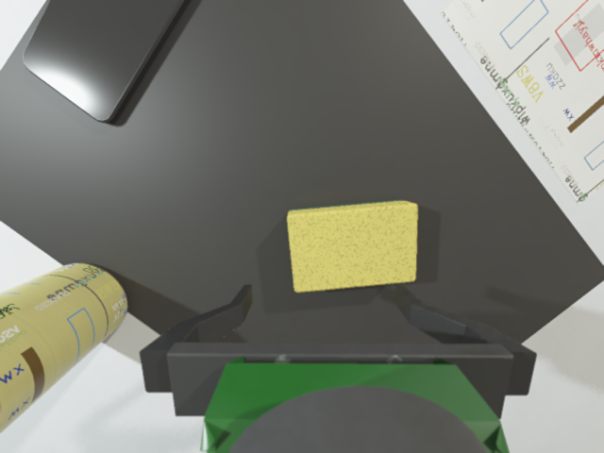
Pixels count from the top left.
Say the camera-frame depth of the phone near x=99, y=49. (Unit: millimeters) 176 mm
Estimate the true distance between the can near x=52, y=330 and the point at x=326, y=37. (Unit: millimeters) 281 mm
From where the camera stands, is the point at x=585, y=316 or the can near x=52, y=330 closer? the can near x=52, y=330
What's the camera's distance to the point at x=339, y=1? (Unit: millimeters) 181 mm
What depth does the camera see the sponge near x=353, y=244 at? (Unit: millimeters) 197 mm
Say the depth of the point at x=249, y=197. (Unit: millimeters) 212 mm
